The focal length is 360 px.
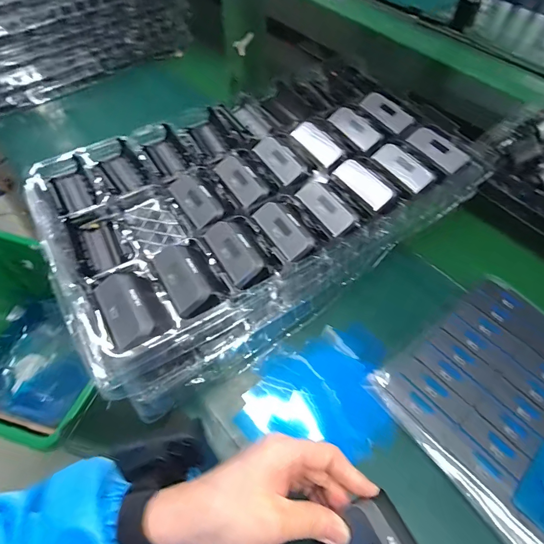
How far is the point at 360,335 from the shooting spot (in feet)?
1.417

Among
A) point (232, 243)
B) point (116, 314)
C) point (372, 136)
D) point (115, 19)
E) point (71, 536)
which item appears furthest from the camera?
point (115, 19)

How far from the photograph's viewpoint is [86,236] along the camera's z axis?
39.2 centimetres

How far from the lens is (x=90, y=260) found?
0.370 m

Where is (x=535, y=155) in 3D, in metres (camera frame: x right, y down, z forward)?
(0.408, -0.179, 0.556)

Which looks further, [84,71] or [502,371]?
[84,71]

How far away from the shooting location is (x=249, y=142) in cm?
46.1

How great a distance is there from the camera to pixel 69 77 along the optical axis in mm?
692

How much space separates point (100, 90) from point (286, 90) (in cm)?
45.6

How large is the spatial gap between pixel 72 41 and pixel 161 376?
658mm

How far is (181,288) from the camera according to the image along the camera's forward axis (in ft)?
1.101

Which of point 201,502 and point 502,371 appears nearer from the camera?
point 201,502

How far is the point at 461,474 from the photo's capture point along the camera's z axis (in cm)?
34.4

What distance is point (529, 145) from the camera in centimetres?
56.5

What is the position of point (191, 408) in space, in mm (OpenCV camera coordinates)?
(-84, 143, 376)

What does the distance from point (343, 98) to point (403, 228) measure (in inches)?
8.94

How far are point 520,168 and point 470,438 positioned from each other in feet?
1.380

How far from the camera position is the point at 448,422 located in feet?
1.181

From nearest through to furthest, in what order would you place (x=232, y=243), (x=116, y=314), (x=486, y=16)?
1. (x=116, y=314)
2. (x=232, y=243)
3. (x=486, y=16)

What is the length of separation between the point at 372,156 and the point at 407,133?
0.066 m

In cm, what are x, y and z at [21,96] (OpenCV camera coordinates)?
(-46.9, -32.8, 67.2)

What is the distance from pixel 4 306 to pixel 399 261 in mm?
910

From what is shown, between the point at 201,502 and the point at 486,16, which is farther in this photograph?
the point at 486,16
